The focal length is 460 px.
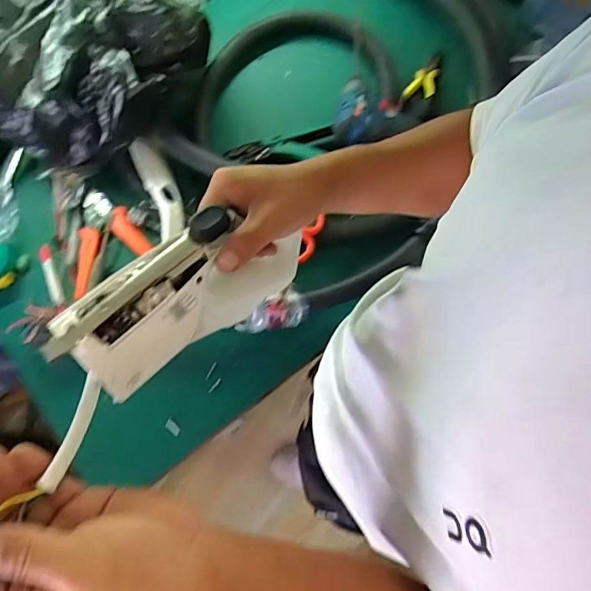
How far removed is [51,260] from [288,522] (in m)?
1.031

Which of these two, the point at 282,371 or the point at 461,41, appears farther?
the point at 461,41

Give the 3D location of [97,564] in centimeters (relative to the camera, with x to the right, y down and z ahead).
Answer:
(-10.1, 13.8, 23.4)

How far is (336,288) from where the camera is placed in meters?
0.632

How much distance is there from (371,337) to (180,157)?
0.433 meters

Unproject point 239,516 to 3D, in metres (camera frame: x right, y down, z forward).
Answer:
(-0.162, 0.636, 1.312)

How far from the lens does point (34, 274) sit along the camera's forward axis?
716 mm

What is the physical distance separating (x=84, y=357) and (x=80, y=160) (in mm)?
521

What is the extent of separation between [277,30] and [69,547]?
795 mm

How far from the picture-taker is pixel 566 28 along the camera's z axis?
0.690 metres

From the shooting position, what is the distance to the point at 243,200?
1.198 ft

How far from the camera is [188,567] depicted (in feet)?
0.831

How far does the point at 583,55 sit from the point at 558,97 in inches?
0.93

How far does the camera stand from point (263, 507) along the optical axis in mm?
1338

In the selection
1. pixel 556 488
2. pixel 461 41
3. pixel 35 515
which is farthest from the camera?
pixel 461 41

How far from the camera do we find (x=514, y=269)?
23.9 cm

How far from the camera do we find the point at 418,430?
0.993ft

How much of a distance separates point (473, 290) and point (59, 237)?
2.126 feet

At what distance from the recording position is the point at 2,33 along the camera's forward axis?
63.0 cm

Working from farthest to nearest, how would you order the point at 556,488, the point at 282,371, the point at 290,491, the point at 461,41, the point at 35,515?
1. the point at 290,491
2. the point at 461,41
3. the point at 282,371
4. the point at 35,515
5. the point at 556,488

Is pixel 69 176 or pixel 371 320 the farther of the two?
pixel 69 176

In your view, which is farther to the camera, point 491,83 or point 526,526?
point 491,83

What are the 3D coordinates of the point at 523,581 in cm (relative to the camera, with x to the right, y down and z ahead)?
(10.6, 13.3, 21.3)
